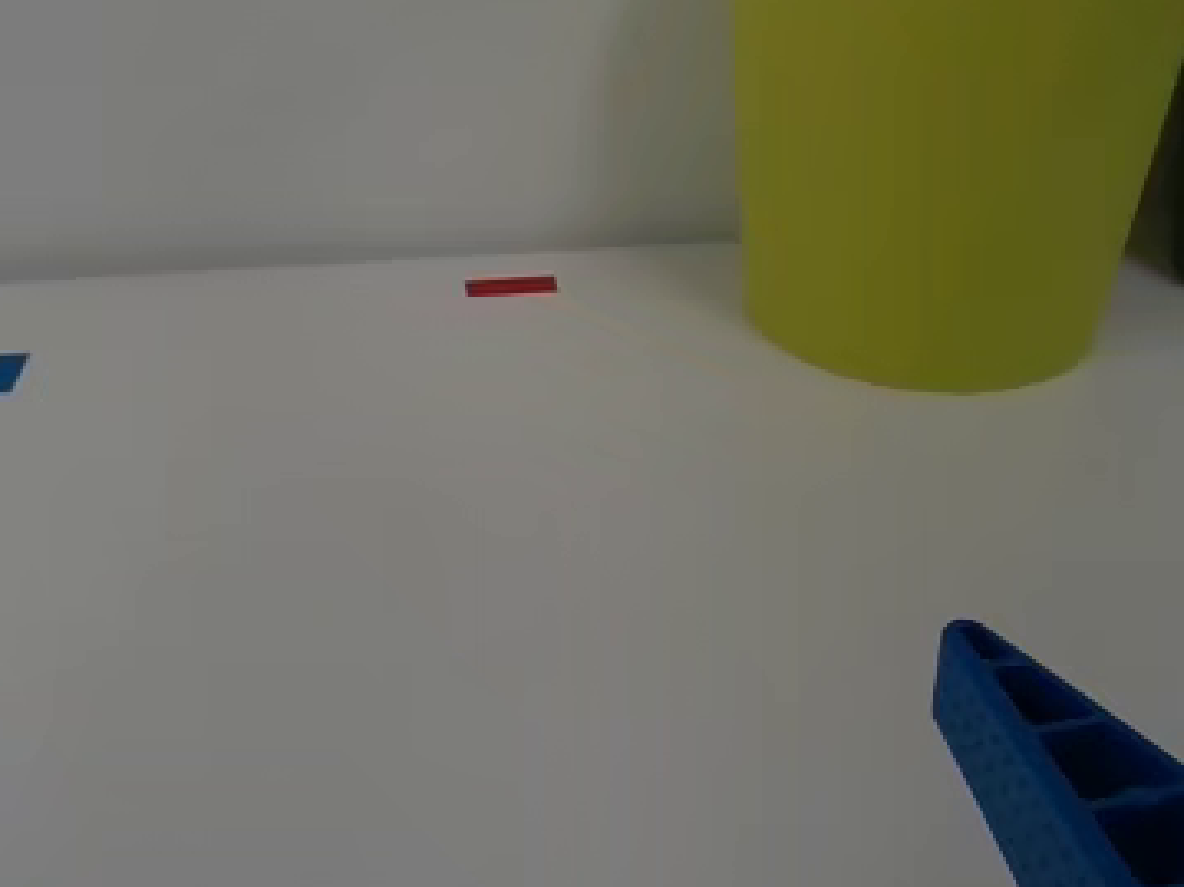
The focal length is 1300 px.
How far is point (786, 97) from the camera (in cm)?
50.1
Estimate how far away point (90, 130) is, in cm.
64.5
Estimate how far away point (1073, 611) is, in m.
0.399
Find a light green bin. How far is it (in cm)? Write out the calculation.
Pixel: (977, 84)
Endpoints: (733, 80), (1175, 80)
Apparent size = 1175 − 733 = 442 px
Physical size ≈ 16.2 cm
Depth = focal length × physical size ÷ apparent size = 1300 × 16.2 ÷ 442 = 47.6 cm
